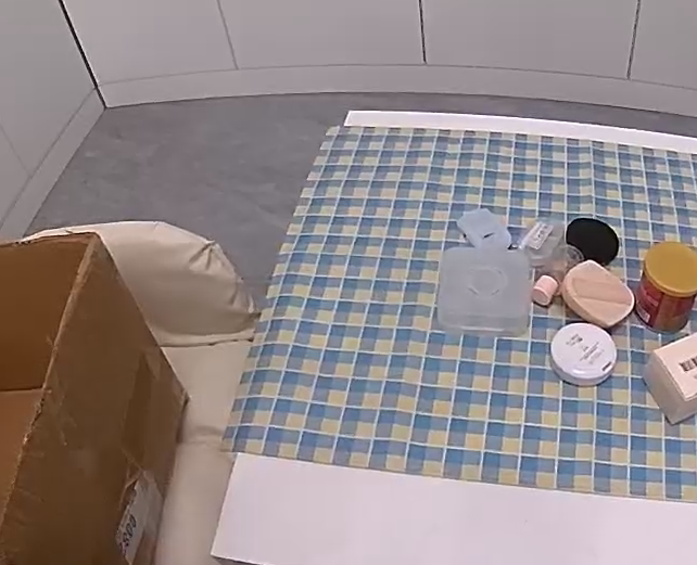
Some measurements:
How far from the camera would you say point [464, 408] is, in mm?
Close to 529 millimetres.
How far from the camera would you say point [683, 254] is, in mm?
Close to 524 millimetres.
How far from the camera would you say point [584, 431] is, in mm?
Close to 500 millimetres.
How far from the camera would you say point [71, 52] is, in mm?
Close to 1589 millimetres.
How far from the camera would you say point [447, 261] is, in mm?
Close to 595 millimetres.
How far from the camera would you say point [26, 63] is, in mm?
Close to 1428 millimetres.
